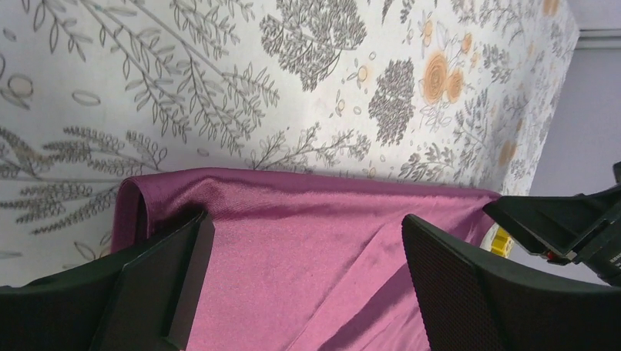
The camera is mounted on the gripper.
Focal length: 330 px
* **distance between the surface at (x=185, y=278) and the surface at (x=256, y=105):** 82 millimetres
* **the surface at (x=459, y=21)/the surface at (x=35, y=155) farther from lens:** the surface at (x=459, y=21)
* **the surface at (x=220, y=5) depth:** 132 millimetres
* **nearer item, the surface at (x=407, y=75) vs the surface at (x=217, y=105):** the surface at (x=217, y=105)
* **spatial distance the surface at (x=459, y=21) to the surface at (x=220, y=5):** 221 millimetres
